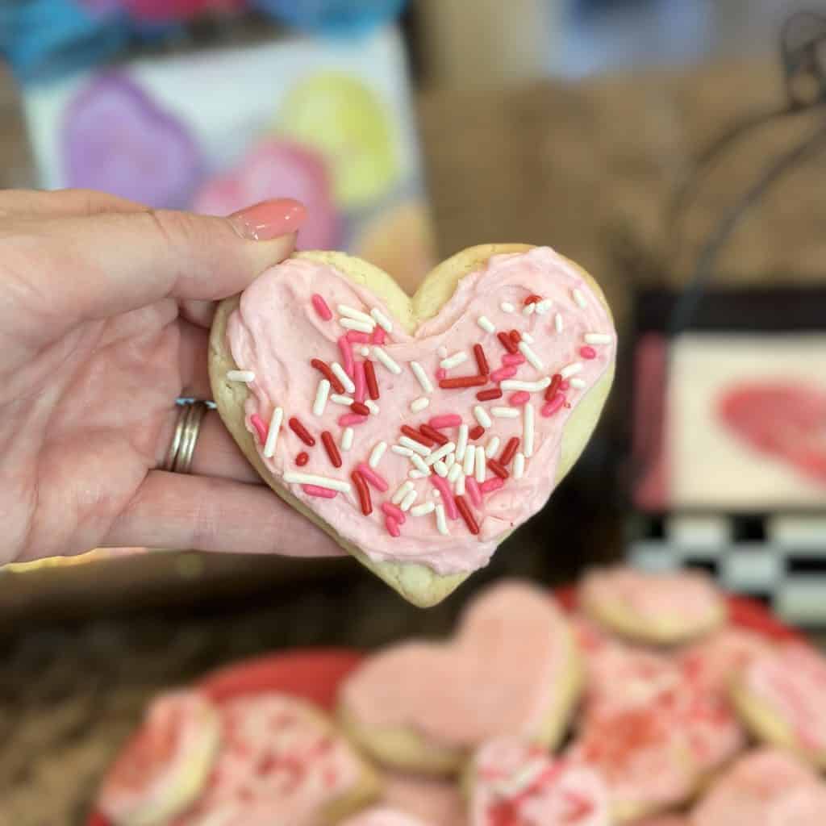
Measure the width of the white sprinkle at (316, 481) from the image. 2 mm
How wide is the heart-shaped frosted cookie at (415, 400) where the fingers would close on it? 82 mm
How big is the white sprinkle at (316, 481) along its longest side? 14 mm
